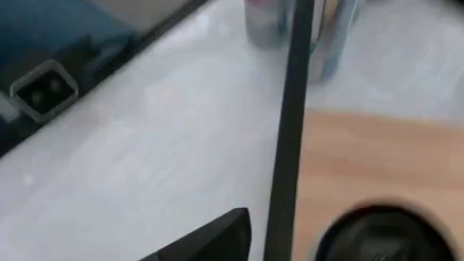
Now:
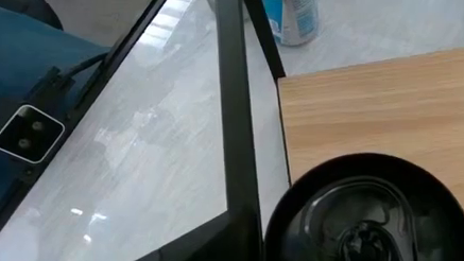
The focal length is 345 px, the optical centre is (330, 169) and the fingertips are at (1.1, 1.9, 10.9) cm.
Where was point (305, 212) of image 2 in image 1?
[349, 231]
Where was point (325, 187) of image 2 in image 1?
[366, 217]
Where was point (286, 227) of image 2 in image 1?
[334, 238]
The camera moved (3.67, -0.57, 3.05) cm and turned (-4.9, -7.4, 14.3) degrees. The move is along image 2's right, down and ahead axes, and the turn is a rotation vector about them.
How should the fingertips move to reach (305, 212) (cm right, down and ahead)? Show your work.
Same point in image 1: (349, 231)
Lens distortion: small
Corrected for the turn = (349, 231) rotated by (4.9, 7.4, -14.3) degrees = (405, 190)
Shift in x = 405 - 305 = 100 px
Pixels from centre = 405 - 330 = 75 px
Depth = (focal length * move right - pixels from centre * move ahead) / shift = (345 * 3.67 - 75 * 3.05) / 100 = (1266.15 - 228.75) / 100 = 1037.4 / 100 = 10.4 cm
Right of the camera = (x - centre x) * depth / focal length = (305 - 330) * 10.4 / 345 = -0.8 cm
Down from the camera = (y - centre y) * depth / focal length = (212 - 169) * 10.4 / 345 = 1.3 cm
Offset = (right, down, depth) - fingertips = (-0.8, 1.3, 10.4) - (1.1, 1.9, 10.9) = (-1.9, -0.6, -0.5) cm
If I closed now, would that point be between the fingertips? yes
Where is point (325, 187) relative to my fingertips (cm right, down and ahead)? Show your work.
Same point in image 1: (366, 217)
Lens distortion: small
Corrected for the turn = (366, 217) rotated by (4.9, 7.4, -14.3) degrees = (418, 172)
Shift in x = 418 - 325 = 93 px
Pixels from centre = 418 - 330 = 88 px
Depth = (focal length * move right - pixels from centre * move ahead) / shift = (345 * 3.67 - 88 * 3.05) / 93 = (1266.15 - 268.4) / 93 = 997.75 / 93 = 10.7 cm
Right of the camera = (x - centre x) * depth / focal length = (325 - 330) * 10.7 / 345 = -0.2 cm
Down from the camera = (y - centre y) * depth / focal length = (187 - 169) * 10.7 / 345 = 0.6 cm
Offset = (right, down, depth) - fingertips = (-0.2, 0.6, 10.7) - (1.1, 1.9, 10.9) = (-1.3, -1.3, -0.2) cm
If I closed now, would that point be between the fingertips? maybe
